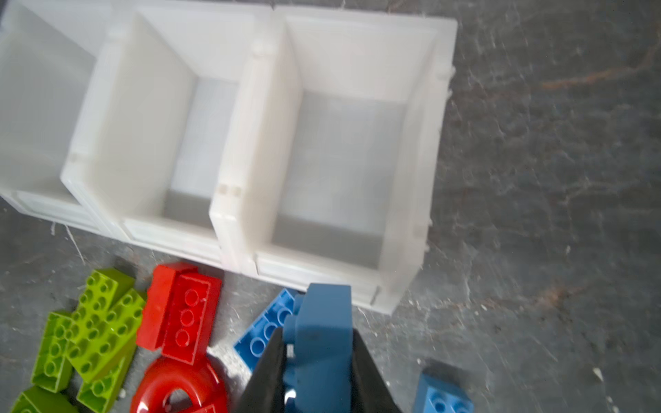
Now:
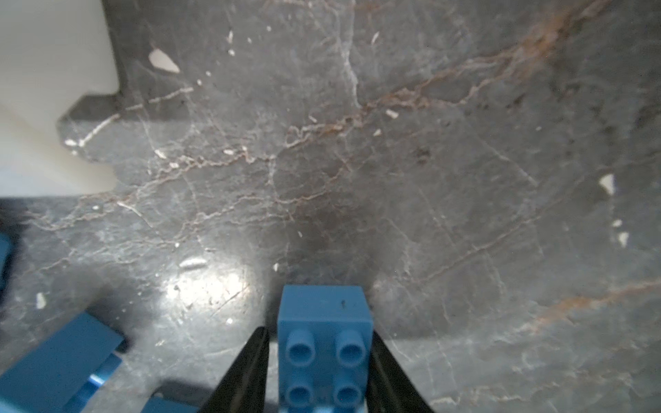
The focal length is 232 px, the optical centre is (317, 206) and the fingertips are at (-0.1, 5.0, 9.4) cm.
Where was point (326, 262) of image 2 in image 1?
[444, 367]
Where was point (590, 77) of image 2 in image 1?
[577, 318]
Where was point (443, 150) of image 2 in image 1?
[507, 329]
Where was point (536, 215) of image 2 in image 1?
[559, 378]
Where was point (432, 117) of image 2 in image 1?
[502, 314]
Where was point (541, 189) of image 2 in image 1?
[560, 365]
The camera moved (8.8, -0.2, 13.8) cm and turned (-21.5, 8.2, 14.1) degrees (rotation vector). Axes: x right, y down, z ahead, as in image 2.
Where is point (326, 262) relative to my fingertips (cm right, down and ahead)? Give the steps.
In image 1: (444, 367)
Lens distortion: small
Without the rotation = (444, 367) rotated by (21.5, -8.2, -14.1) degrees = (409, 232)
Parallax in x = 409 - 326 = 83 px
Pixels from centre = 409 - 317 = 92 px
Depth = (focal length * move right - pixels from centre * move ahead) / parallax = (232 * 8.8 - 92 * 13.8) / 83 = (2041.6 - 1269.6) / 83 = 772 / 83 = 9.3 cm
Right of the camera = (x - centre x) * depth / focal length = (326 - 317) * 9.3 / 232 = 0.4 cm
Down from the camera = (y - centre y) * depth / focal length = (262 - 206) * 9.3 / 232 = 2.2 cm
Offset = (right, down, depth) - fingertips = (0.4, 2.2, 9.3) - (-0.1, 5.0, 9.4) = (0.5, -2.8, -0.1) cm
Between the fingers? no
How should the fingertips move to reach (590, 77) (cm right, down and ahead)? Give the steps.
In image 1: (577, 318)
Lens distortion: small, but non-square pixels can throw off triangulation
Depth: about 7.6 cm
Right of the camera: about 9.0 cm
Down from the camera: about -4.0 cm
Offset = (right, down, depth) - fingertips = (9.0, -4.0, 7.6) - (-0.1, 5.0, 9.4) = (9.1, -9.0, -1.8) cm
Between the fingers? no
